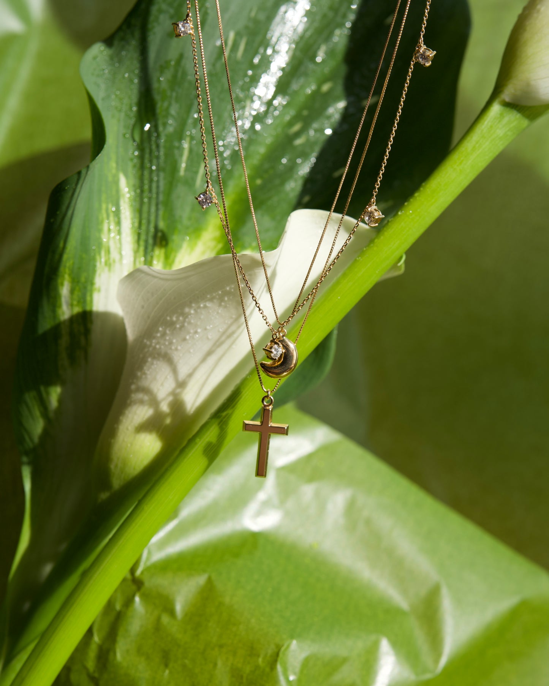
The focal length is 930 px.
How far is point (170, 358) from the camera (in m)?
0.217
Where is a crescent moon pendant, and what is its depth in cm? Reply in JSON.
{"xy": [283, 361], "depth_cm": 20.6}
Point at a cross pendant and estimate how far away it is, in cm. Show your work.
Location: (264, 434)
Opposite edges: (260, 476), (268, 395)
Apparent span = √((268 − 260)² + (476 − 395)²) = 81 px
Physical span ≈ 1.9 cm
Distance = focal length × physical span ÷ apparent span = 930 × 1.9 ÷ 81 = 21.8 cm
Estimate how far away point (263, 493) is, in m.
0.252
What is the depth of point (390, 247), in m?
0.203
